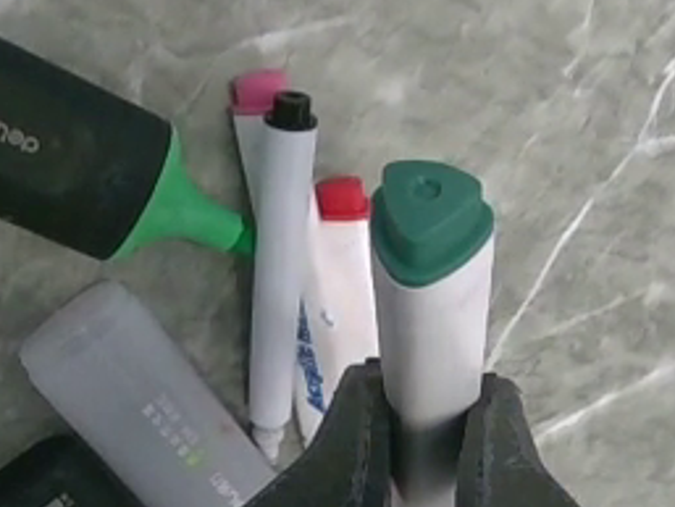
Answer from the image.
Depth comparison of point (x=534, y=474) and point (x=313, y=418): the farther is point (x=313, y=418).
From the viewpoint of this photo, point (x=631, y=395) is 29 cm away.
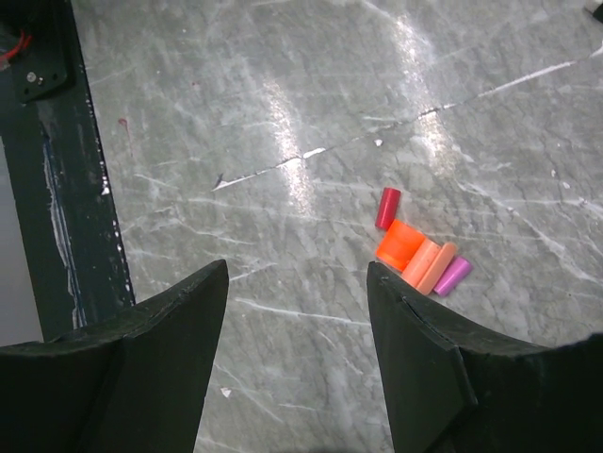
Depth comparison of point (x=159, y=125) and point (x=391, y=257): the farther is point (x=159, y=125).
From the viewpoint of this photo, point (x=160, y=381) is 9 cm away.
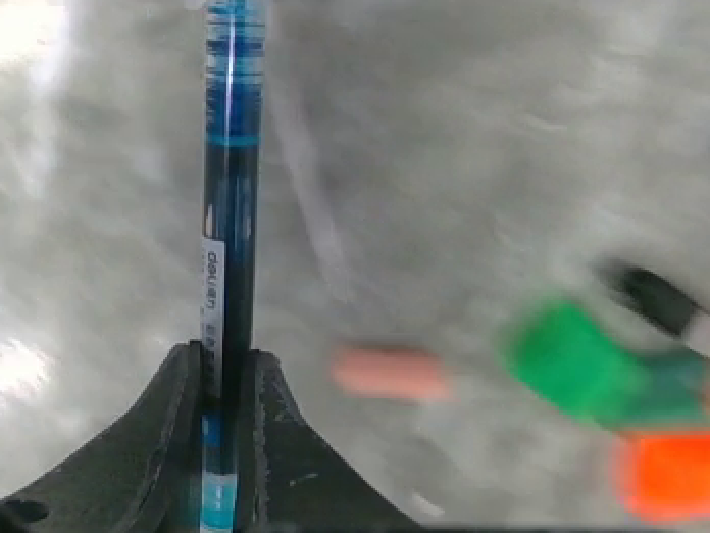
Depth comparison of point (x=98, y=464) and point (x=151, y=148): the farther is point (x=151, y=148).
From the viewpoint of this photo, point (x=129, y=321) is 21 cm away.
